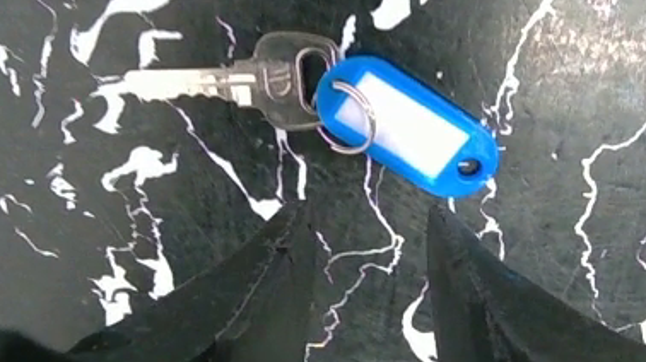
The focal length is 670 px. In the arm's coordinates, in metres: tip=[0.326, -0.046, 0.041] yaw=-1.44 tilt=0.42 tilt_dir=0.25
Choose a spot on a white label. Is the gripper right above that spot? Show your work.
White label: pixel (411, 122)
Where the gripper would land: (374, 167)
Gap right in the picture ≈ 0.008 m
Gap up in the picture ≈ 0.017 m
Picture right, in the arm's axes = (cos(yaw), sin(yaw)) = (cos(-1.44), sin(-1.44)) = (0.130, -0.991)
Picture up, in the arm's axes = (-sin(yaw), cos(yaw)) = (0.991, 0.130)
Move = gap right · picture right + gap up · picture up = 0.008 · (0.130, -0.991) + 0.017 · (0.991, 0.130) = (0.018, -0.006) m
New position = tip + move = (0.326, -0.046) + (0.018, -0.006) = (0.344, -0.052) m
Length of the move = √(0.018² + (-0.006)²) = 0.019 m
Lined up (within 0.02 m)? 0.019 < 0.02, so yes
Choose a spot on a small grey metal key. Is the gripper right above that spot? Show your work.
Small grey metal key: pixel (207, 84)
Where the gripper would land: (374, 167)
Gap right in the picture ≈ -0.041 m
Gap up in the picture ≈ 0.021 m
Picture right, in the arm's axes = (cos(yaw), sin(yaw)) = (cos(-1.44), sin(-1.44)) = (0.130, -0.991)
Picture up, in the arm's axes = (-sin(yaw), cos(yaw)) = (0.991, 0.130)
Move = gap right · picture right + gap up · picture up = -0.041 · (0.130, -0.991) + 0.021 · (0.991, 0.130) = (0.015, 0.043) m
New position = tip + move = (0.326, -0.046) + (0.015, 0.043) = (0.341, -0.003) m
Length of the move = √(0.015² + 0.043²) = 0.046 m
Lined up (within 0.02 m)? 0.046 ≥ 0.02, so no
